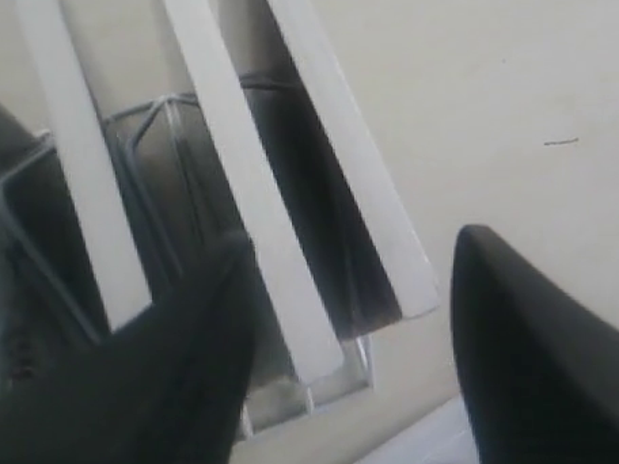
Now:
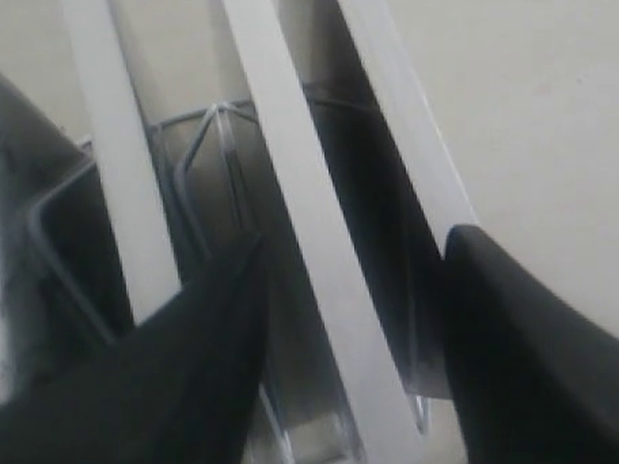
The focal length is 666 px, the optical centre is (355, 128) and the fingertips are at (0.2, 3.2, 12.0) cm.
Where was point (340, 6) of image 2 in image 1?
[269, 4]
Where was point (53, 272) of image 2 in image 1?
[17, 240]
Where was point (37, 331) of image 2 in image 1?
[5, 290]
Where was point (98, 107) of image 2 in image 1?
[56, 103]
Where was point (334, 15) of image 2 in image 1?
[265, 12]
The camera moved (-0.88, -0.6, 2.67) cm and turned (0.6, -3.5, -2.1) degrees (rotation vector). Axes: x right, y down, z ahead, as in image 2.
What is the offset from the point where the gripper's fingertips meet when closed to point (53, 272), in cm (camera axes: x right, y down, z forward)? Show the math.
Same point in image 1: (17, 240)
Lens distortion: small
Corrected for the turn = (17, 240) rotated by (-0.6, 3.5, 2.1) degrees = (62, 232)
Shift in y = 232 - 272 = -40 px
Pixels from centre = 232 - 128 = 104 px
Depth = (focal length · move down - pixels from centre · move ahead) / shift = (666 · (-0.6) - 104 · 2.67) / (-40) = (-399.6 - 277.68) / (-40) = -677.28 / (-40) = 16.9 cm
Right of the camera = (x - centre x) · depth / focal length = (53 - 355) · 16.9 / 666 = -7.7 cm
Down from the camera = (y - centre y) · depth / focal length = (272 - 128) · 16.9 / 666 = 3.7 cm
From the fingertips = (right, down, depth) - fingertips = (-7.7, 3.7, 16.9) - (0.2, 3.2, 12.0) = (-7.9, 0.5, 4.9) cm
Between the fingers? no
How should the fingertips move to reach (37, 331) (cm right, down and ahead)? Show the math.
Same point in image 1: (5, 290)
Lens distortion: small
Corrected for the turn = (5, 290) rotated by (-0.6, 3.5, 2.1) degrees = (49, 281)
Shift in y = 281 - 331 = -50 px
Pixels from centre = 281 - 128 = 153 px
Depth = (focal length · move down - pixels from centre · move ahead) / shift = (666 · (-0.6) - 153 · 2.67) / (-50) = (-399.6 - 408.51) / (-50) = -808.11 / (-50) = 16.2 cm
Right of the camera = (x - centre x) · depth / focal length = (37 - 355) · 16.2 / 666 = -7.7 cm
Down from the camera = (y - centre y) · depth / focal length = (331 - 128) · 16.2 / 666 = 4.9 cm
From the fingertips = (right, down, depth) - fingertips = (-7.7, 4.9, 16.2) - (0.2, 3.2, 12.0) = (-7.9, 1.7, 4.2) cm
Between the fingers? no
